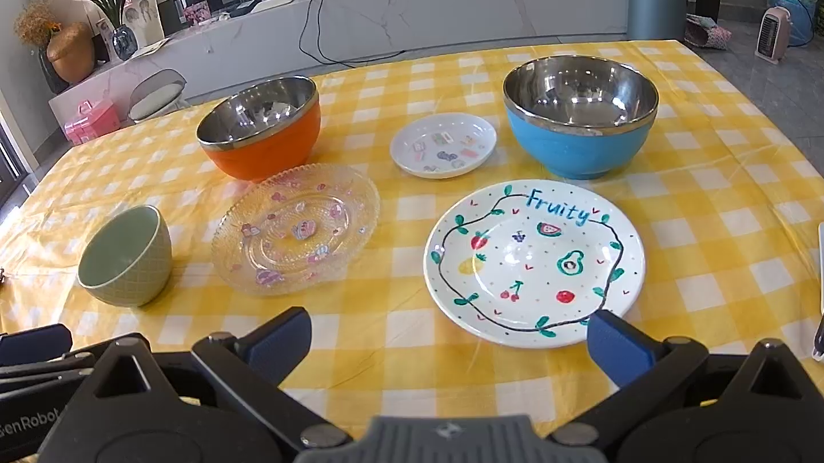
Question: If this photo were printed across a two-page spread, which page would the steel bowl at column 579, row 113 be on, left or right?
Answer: right

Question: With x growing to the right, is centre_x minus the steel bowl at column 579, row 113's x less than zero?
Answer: yes

